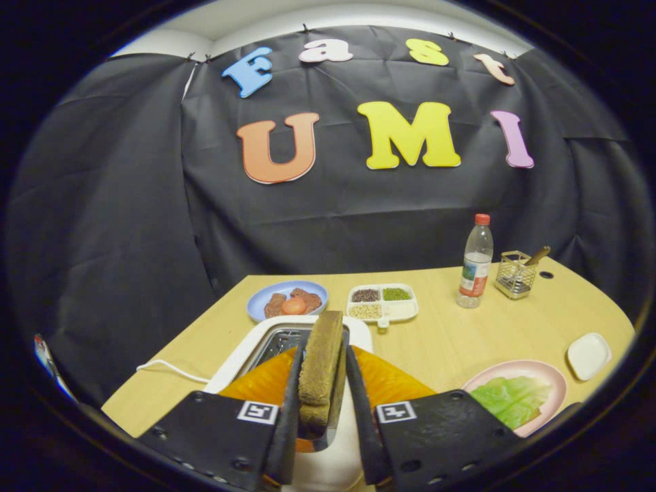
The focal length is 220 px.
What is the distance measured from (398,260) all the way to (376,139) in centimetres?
50.5

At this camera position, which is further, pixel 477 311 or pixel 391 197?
pixel 391 197

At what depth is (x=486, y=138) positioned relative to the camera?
1.953ft

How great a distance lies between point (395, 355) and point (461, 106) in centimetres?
99.5

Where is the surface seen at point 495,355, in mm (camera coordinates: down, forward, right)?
(207, 235, 276)

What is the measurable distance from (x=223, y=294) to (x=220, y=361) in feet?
1.715

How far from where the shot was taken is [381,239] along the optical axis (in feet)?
2.472

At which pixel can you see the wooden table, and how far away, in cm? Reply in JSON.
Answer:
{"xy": [449, 341], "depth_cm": 31.4}

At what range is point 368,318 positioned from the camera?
419 millimetres

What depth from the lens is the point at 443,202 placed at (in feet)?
2.292

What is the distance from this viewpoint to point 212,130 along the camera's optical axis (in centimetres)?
65.1

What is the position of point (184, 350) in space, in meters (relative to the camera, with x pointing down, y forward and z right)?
(0.258, 0.345, -0.314)

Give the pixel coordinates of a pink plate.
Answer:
[549,376]

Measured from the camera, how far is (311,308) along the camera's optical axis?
0.473 m

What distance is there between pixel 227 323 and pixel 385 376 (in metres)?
0.484

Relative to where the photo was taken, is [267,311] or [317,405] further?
[267,311]

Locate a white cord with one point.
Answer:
[189,376]

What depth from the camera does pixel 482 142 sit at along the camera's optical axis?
60.7cm

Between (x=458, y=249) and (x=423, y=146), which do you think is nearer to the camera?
(x=423, y=146)

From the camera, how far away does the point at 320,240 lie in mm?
769
